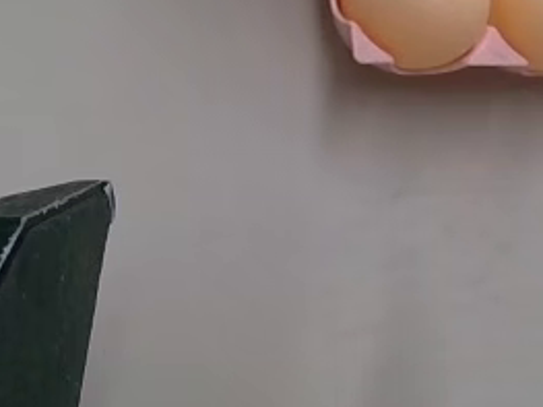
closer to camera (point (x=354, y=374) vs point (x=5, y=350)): point (x=5, y=350)
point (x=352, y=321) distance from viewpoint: 212 millimetres
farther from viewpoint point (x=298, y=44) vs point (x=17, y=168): point (x=298, y=44)
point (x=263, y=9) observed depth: 238 millimetres
